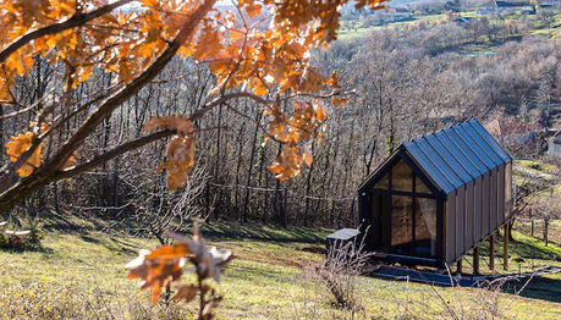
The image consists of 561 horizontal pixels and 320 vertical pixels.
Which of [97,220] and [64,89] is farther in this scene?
[97,220]

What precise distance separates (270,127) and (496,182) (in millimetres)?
15286

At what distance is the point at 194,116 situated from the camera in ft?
6.14

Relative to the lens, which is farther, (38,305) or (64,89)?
(38,305)

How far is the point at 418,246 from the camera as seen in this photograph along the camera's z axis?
13799mm

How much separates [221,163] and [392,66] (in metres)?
10.8

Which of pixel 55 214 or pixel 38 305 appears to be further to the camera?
pixel 55 214

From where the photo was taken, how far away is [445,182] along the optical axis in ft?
43.4

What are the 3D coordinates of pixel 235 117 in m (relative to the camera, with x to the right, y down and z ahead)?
(-1.92, -1.82, 26.47)

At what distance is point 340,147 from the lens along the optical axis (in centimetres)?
2915

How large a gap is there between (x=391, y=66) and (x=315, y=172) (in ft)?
23.5

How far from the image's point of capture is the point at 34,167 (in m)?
2.11

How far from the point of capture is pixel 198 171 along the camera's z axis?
13.6 m

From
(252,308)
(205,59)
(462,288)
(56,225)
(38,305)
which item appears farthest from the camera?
(56,225)

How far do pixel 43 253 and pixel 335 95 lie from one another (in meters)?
12.1

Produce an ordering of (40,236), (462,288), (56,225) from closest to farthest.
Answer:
(462,288) < (40,236) < (56,225)

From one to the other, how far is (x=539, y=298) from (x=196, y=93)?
14011 mm

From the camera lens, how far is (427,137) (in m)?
14.3

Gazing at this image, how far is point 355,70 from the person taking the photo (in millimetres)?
30316

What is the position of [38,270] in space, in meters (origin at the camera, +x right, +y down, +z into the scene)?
(-3.89, 1.77, 10.32)

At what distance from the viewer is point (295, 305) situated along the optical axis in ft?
26.3

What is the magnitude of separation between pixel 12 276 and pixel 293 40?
8496mm

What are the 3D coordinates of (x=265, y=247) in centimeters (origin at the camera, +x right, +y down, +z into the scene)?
(-43, 266, 1900)
